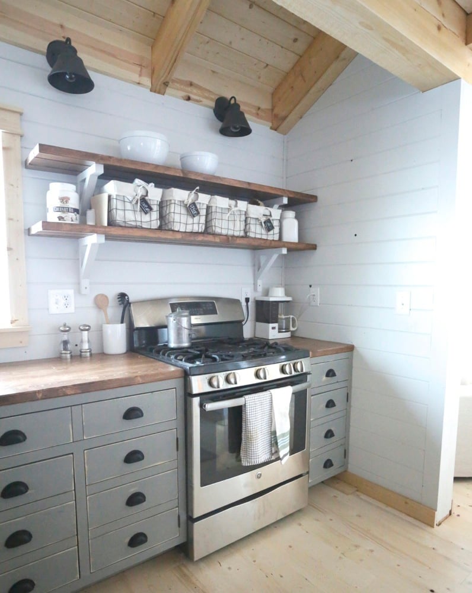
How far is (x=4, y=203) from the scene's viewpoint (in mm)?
1766

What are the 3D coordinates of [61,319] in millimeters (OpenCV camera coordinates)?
(-903, 122, 1939)

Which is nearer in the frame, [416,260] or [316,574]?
[316,574]

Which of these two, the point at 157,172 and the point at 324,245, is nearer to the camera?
the point at 157,172

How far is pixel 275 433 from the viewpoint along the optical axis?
1.85 m

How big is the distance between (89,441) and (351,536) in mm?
1428

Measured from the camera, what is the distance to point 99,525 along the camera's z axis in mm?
1475

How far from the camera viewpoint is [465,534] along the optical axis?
1.93 metres

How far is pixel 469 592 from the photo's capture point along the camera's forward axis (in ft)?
5.14

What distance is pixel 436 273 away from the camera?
1.98m

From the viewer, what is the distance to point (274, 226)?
2.38 metres

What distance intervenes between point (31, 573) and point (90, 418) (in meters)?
0.56

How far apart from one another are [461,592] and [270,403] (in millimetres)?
1091

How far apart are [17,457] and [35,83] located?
169cm

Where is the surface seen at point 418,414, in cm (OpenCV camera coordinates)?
(101, 65, 206)

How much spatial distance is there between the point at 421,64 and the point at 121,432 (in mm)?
2127

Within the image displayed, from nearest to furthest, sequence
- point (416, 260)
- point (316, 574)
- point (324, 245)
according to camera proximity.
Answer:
point (316, 574) < point (416, 260) < point (324, 245)

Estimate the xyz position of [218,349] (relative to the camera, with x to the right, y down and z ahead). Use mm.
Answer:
(-95, 288, 2029)

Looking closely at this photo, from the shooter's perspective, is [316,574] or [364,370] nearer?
[316,574]

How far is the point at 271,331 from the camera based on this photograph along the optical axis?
101 inches

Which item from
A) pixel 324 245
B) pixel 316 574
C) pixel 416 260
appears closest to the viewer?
pixel 316 574

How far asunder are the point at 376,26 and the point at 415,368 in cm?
165

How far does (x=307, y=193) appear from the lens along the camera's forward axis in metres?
2.67
